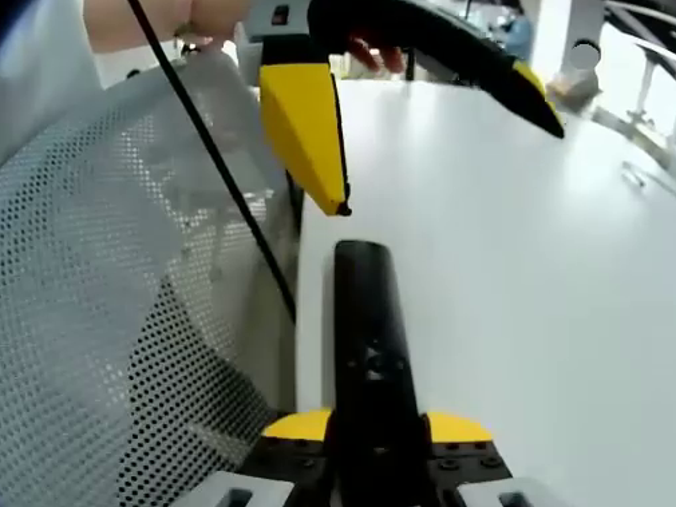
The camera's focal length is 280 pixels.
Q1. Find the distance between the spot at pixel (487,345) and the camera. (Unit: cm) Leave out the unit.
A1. 13.2

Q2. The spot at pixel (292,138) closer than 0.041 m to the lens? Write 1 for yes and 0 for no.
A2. 0

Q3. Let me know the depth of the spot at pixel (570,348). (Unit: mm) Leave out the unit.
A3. 121

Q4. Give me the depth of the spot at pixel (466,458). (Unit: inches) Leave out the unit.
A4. 2.4

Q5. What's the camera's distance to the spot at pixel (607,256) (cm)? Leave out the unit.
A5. 17.2

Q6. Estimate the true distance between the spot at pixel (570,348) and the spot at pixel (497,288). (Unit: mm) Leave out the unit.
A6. 64

